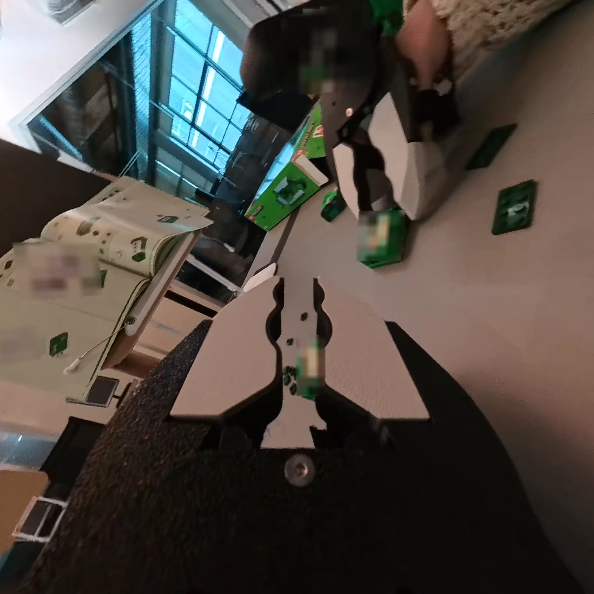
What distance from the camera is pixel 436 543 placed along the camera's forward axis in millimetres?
41

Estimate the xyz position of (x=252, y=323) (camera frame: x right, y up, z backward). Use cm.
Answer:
(-1.7, -1.0, -9.4)

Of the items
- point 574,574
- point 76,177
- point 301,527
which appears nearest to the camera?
point 301,527

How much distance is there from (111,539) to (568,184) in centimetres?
21.6

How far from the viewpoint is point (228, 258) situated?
3.948 metres

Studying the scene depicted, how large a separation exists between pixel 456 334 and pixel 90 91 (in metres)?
5.152

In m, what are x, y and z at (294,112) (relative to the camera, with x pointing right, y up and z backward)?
(-0.014, 0.968, -1.307)

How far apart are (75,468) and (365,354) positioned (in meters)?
2.922

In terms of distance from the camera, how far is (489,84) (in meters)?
0.218

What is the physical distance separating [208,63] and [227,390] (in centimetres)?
568.0

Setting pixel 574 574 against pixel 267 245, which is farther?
pixel 267 245

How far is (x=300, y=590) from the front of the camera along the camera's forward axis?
1.44 inches

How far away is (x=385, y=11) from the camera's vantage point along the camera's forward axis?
32.4 centimetres

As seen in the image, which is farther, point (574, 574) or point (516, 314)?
point (516, 314)

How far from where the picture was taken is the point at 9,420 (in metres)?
2.597

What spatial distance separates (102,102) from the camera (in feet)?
12.361

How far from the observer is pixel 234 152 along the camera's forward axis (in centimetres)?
389.5
